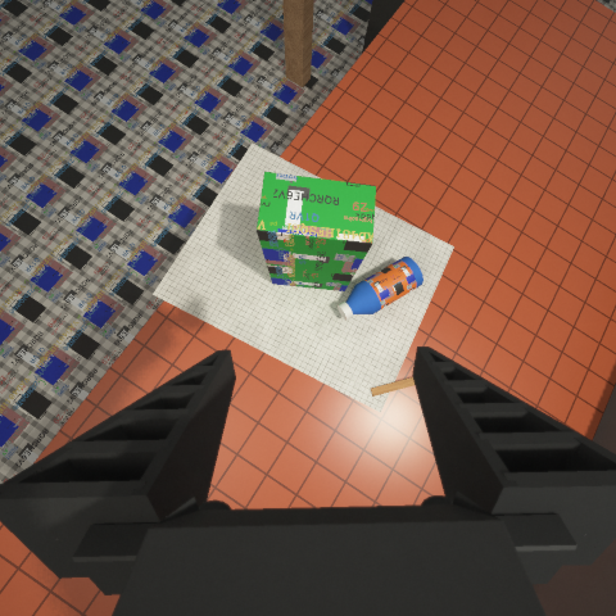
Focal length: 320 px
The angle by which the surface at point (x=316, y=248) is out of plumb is 0°.
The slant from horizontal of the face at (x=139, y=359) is 0°.
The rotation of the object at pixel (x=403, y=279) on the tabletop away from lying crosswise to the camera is 31°.
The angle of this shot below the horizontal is 79°.
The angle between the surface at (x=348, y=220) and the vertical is 90°.
